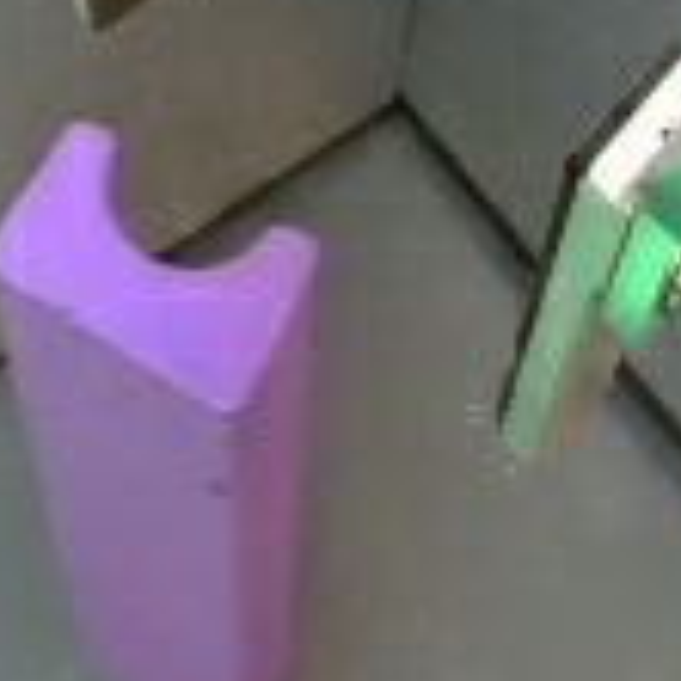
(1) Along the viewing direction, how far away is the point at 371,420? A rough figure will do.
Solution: about 14 in
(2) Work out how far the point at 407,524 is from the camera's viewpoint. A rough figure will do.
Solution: about 13 in
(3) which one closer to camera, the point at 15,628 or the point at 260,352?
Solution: the point at 260,352
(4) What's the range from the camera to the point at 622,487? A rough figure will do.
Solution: about 14 in
